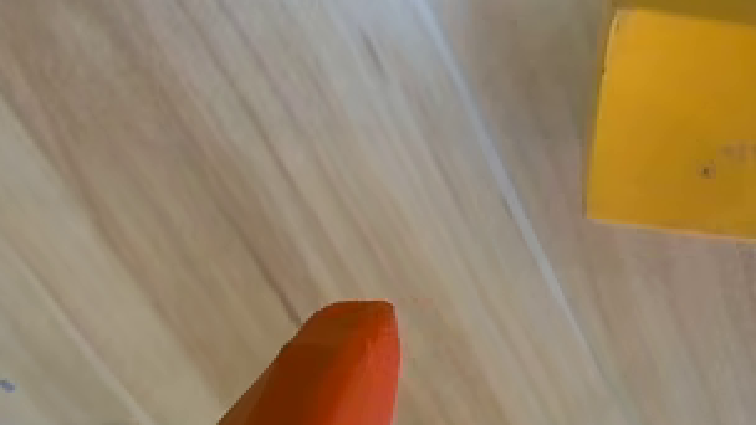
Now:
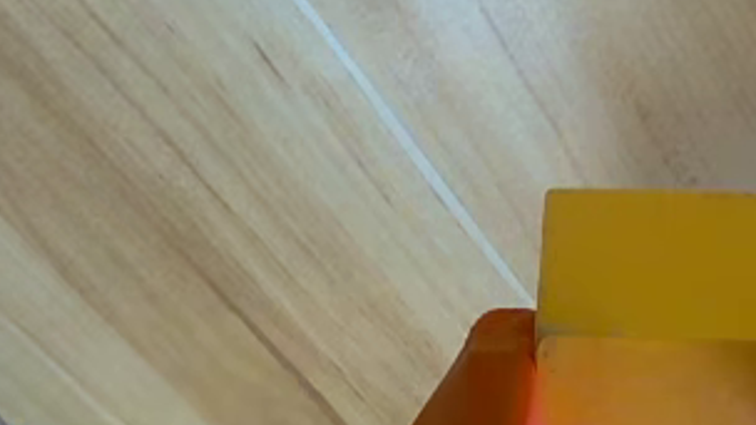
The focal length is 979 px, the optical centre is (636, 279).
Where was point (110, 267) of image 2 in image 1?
[153, 227]
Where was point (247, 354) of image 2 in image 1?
[274, 330]
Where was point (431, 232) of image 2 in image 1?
[491, 238]
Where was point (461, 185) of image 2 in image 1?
[531, 198]
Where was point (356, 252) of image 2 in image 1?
[413, 246]
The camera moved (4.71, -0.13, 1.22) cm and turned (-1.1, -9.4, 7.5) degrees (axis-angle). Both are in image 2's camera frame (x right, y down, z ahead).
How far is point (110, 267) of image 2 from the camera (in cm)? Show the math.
In image 1: (153, 227)
Lens distortion: small
Corrected for the turn = (153, 227) rotated by (1.1, 9.4, -7.5) degrees = (335, 261)
Shift in x = 335 − 110 = 225 px
Pixels from centre = 335 − 636 = -301 px
Depth = (focal length × move right − pixels from centre × move ahead) / shift = (979 × 4.71 − (-301) × 1.22) / 225 = (4611.09 − (-367.22)) / 225 = 4978.31 / 225 = 22.1 cm
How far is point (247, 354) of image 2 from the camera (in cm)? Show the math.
In image 1: (274, 330)
Lens distortion: small
Corrected for the turn = (274, 330) rotated by (1.1, 9.4, -7.5) degrees = (455, 344)
Shift in x = 455 − 247 = 208 px
Pixels from centre = 455 − 636 = -181 px
Depth = (focal length × move right − pixels from centre × move ahead) / shift = (979 × 4.71 − (-181) × 1.22) / 208 = (4611.09 − (-220.82)) / 208 = 4831.91 / 208 = 23.2 cm
